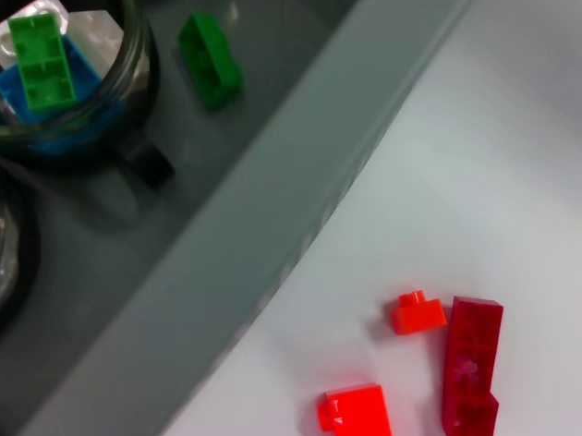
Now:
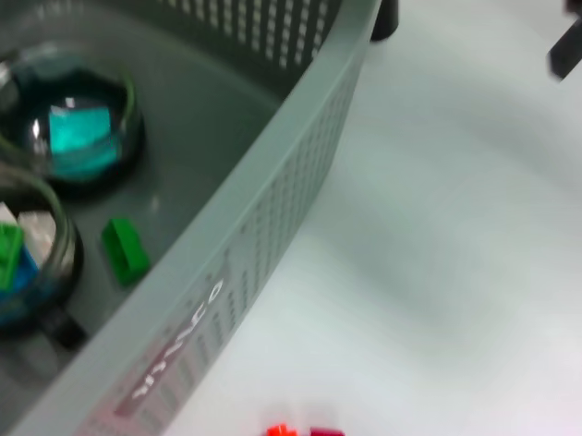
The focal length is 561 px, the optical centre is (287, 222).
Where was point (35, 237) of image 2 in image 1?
[93, 40]
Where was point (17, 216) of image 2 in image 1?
[68, 13]
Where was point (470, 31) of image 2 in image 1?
out of view
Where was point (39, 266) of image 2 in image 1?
[102, 75]
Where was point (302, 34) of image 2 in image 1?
out of view
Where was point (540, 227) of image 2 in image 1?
out of view
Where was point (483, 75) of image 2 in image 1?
out of view
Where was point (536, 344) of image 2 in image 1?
out of view
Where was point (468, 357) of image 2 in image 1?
out of view
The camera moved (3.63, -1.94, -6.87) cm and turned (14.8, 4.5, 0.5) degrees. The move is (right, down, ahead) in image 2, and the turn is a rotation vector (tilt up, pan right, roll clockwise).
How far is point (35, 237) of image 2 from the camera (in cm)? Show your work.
In image 1: (93, 40)
Lens distortion: small
With the camera's turn undone = (93, 40) rotated by (-14.8, -4.5, -0.5) degrees = (52, 190)
Parallax in y = 190 − 237 = -47 px
Pixels from centre = 190 − 222 = -32 px
Depth = (focal length × move down − pixels from centre × move ahead) / parallax = (561 × (-1.94) − (-32) × (-6.87)) / (-47) = (-1088.34 − 219.84) / (-47) = -1308.18 / (-47) = 27.8 cm
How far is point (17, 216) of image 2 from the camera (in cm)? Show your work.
In image 1: (68, 13)
Lens distortion: small
With the camera's turn undone = (68, 13) rotated by (-14.8, -4.5, -0.5) degrees = (29, 165)
Parallax in y = 165 − 216 = -51 px
Pixels from centre = 165 − 222 = -57 px
Depth = (focal length × move down − pixels from centre × move ahead) / parallax = (561 × (-1.94) − (-57) × (-6.87)) / (-51) = (-1088.34 − 391.59) / (-51) = -1479.93 / (-51) = 29.0 cm
